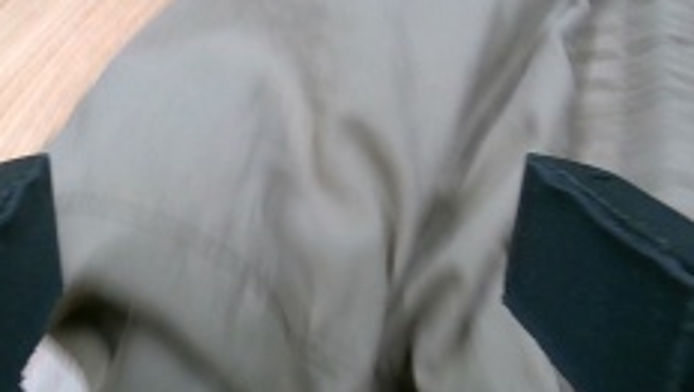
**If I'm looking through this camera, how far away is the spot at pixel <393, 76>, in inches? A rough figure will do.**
8in

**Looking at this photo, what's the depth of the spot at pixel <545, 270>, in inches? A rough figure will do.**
4in

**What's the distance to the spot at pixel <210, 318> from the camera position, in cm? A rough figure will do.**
14cm

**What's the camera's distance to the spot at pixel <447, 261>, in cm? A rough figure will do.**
18cm

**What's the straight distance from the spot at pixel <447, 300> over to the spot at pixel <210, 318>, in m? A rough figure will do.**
0.07m

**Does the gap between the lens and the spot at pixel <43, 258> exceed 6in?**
No

